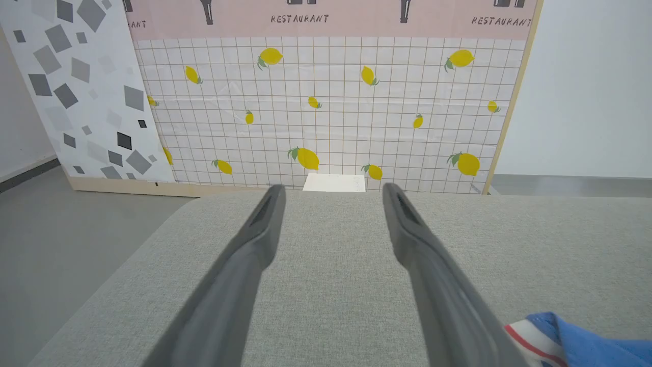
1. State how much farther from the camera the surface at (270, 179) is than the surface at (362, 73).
20.8 centimetres
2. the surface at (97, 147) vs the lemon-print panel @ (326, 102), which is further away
The surface at (97, 147)
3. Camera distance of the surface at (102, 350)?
21.0 centimetres
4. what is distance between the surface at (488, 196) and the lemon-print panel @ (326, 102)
57.8 centimetres
